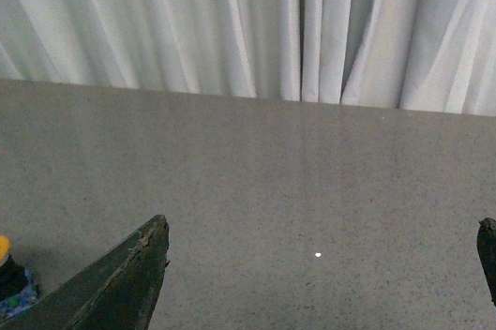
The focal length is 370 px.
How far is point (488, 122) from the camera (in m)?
0.611
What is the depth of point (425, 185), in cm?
48.0
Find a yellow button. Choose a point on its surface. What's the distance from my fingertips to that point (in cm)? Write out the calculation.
Where the fingertips would meet: at (322, 228), depth ≈ 10.0 cm
Yellow button: at (0, 252), depth ≈ 31.3 cm
Ahead = object depth − fingertip depth = 31.3 − 10.0 = 21.3 cm
Right of the fingertips ≈ -25.5 cm
Down from the fingertips ≈ 6.9 cm
Distance = √(ahead² + right² + down²) = √(21.3² + (-25.5)² + 6.9²) = 33.9 cm
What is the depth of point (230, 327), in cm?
31.9
